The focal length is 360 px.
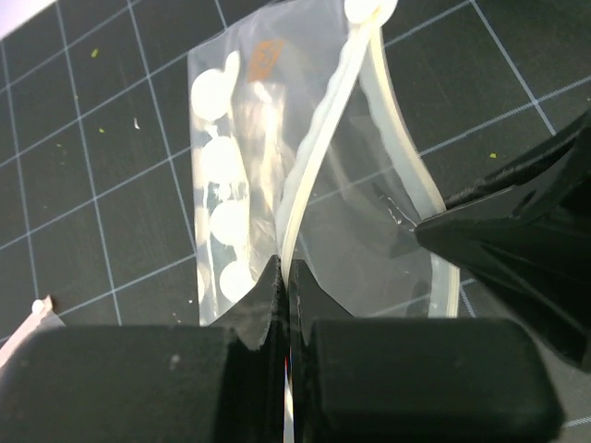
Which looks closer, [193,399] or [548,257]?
[193,399]

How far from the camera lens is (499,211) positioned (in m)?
0.112

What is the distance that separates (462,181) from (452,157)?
0.069ft

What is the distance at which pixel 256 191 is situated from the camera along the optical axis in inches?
13.20

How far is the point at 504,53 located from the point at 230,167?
0.832 ft

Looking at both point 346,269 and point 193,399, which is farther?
point 346,269

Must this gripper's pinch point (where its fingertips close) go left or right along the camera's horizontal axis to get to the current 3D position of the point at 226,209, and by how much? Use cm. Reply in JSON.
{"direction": "left", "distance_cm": 6.2}

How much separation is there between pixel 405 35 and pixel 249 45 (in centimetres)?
15.3

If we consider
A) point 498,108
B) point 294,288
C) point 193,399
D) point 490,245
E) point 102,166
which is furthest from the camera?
point 102,166

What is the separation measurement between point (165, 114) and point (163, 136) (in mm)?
24

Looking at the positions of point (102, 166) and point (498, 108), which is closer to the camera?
point (498, 108)

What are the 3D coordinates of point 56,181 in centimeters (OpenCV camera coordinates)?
(-28.1, -5.0, 42.1)

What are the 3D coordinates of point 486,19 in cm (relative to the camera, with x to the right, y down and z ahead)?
(15.8, -17.0, 29.9)

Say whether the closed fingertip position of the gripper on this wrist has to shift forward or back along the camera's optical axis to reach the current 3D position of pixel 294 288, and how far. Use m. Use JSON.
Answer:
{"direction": "back", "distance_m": 0.041}

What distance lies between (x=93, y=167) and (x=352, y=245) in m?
0.306

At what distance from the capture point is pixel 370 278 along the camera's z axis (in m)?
0.300

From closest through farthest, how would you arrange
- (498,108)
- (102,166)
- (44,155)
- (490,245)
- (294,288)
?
(294,288) → (490,245) → (498,108) → (102,166) → (44,155)

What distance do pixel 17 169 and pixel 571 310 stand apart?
0.555 metres

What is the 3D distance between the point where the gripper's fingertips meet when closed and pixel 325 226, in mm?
164

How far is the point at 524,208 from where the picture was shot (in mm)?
101

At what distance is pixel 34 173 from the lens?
43.5cm

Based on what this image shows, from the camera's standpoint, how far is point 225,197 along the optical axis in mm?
344

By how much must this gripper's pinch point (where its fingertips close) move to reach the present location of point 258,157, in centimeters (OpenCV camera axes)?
(-3.3, -8.0, 19.1)

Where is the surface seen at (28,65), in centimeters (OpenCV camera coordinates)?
(-35.3, -20.9, 47.2)

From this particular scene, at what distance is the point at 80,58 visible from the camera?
0.443 meters

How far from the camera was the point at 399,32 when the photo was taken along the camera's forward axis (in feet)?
1.053

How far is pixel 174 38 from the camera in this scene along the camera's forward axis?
401mm
